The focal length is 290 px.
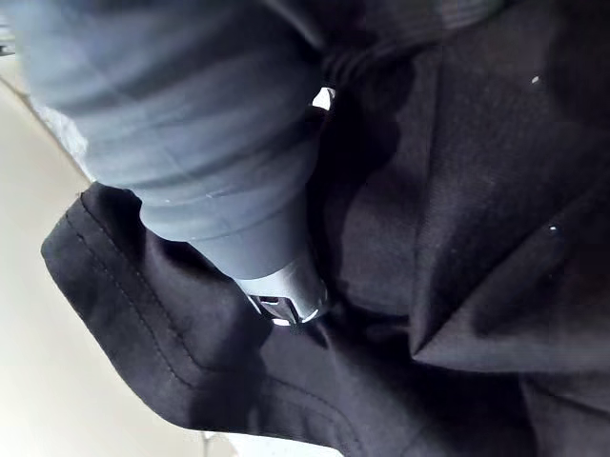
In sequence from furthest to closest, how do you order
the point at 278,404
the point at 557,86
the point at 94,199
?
the point at 278,404 → the point at 94,199 → the point at 557,86

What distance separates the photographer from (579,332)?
0.054 m

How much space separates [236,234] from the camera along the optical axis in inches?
2.30

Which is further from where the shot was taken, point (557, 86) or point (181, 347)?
point (181, 347)

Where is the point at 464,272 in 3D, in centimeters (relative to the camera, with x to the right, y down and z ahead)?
(3.7, 0.7, 6.4)

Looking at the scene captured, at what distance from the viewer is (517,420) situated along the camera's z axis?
71 millimetres

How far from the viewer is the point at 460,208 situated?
2.47 inches

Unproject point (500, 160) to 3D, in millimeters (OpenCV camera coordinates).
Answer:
(42, -16, 59)

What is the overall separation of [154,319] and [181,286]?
0.017 metres

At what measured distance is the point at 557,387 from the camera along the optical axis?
63 millimetres

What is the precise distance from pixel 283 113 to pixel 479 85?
0.124 feet

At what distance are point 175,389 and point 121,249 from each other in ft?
0.175

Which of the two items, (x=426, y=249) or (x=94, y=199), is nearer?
(x=426, y=249)

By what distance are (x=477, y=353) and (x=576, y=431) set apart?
24 mm

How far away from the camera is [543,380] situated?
0.064 m

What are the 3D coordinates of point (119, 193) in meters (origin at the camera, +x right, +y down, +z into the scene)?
(-0.054, -0.014, 0.089)

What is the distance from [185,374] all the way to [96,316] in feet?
0.124

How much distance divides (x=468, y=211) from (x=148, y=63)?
0.067 metres

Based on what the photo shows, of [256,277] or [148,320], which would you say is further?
[148,320]

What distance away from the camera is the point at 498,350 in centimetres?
7.1

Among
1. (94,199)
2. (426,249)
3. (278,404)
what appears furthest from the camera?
(278,404)

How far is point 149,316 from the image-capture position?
0.312 feet

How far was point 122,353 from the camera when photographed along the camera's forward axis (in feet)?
0.363
